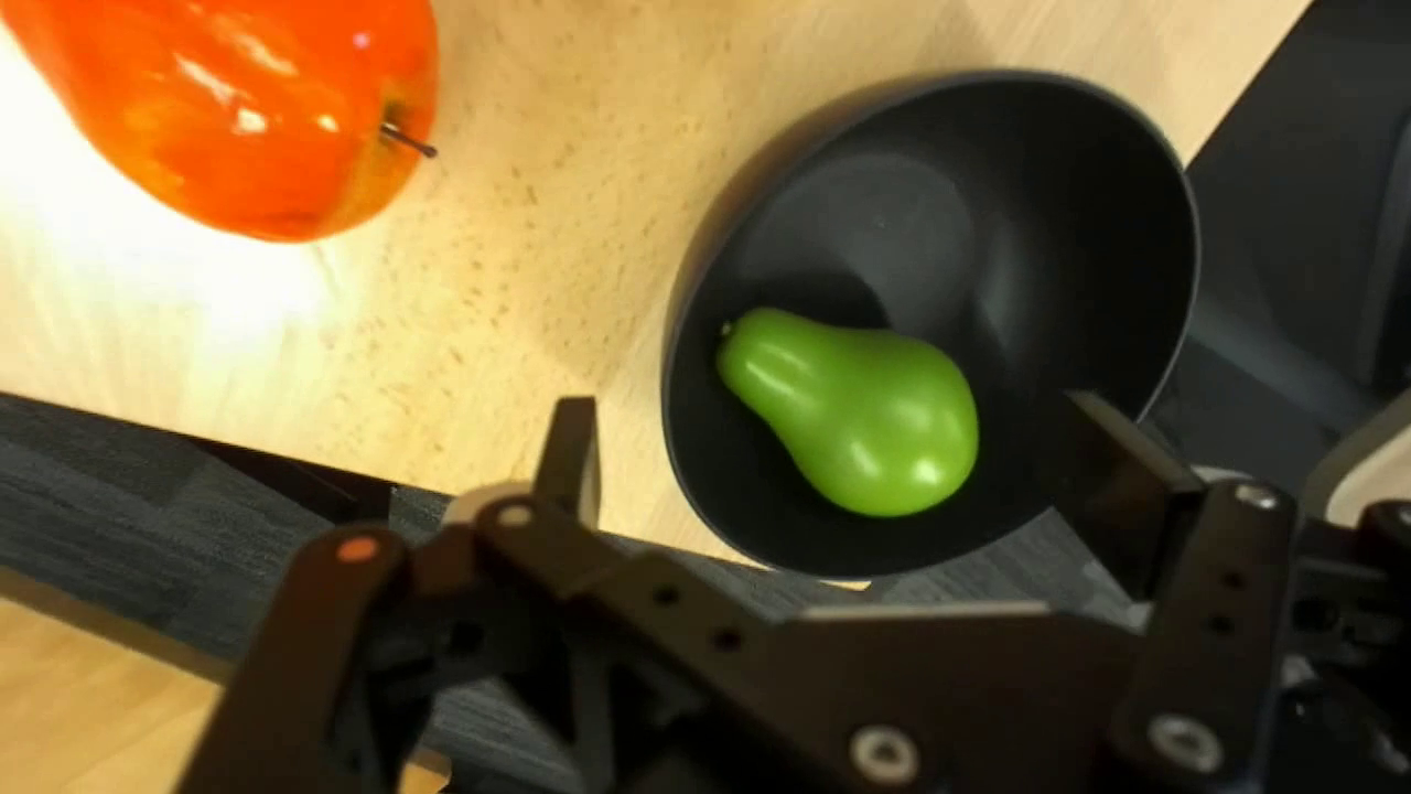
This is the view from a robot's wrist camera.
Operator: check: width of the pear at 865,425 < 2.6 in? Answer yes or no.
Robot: No
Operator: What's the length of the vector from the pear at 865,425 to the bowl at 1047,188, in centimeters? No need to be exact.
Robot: 10 cm
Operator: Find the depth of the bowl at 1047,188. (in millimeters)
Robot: 268 mm
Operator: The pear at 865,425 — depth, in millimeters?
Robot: 261 mm
